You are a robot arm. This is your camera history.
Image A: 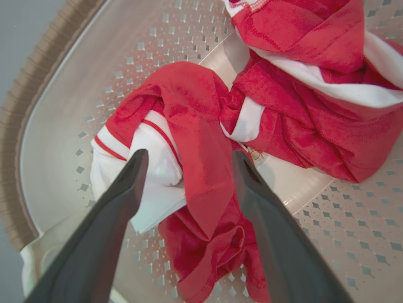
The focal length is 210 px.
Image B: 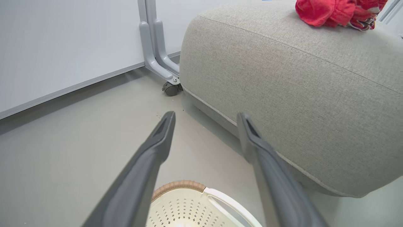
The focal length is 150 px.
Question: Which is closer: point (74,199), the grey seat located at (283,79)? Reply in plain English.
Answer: The closer one is the grey seat located at (283,79).

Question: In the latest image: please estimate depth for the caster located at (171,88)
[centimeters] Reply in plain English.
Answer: 61.5 centimetres.

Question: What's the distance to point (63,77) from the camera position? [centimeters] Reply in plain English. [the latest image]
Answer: I'd estimate 46.5 centimetres.

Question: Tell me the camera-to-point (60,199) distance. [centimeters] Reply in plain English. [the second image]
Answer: Maybe 33.1 centimetres.

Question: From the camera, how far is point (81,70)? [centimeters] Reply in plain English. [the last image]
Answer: It's about 49.6 centimetres away.

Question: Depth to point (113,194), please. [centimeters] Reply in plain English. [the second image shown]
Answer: Estimated at 5.3 centimetres.

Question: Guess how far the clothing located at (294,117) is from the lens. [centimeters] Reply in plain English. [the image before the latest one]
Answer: Its depth is about 19.6 centimetres.

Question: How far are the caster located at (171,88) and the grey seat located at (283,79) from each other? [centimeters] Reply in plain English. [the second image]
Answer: roughly 43.0 centimetres

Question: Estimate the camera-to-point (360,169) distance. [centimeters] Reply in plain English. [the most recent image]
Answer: About 24.9 centimetres.

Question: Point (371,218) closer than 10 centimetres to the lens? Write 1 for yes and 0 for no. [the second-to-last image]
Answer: 0

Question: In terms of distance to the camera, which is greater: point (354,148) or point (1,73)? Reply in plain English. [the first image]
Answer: Point (1,73) sits farther back.

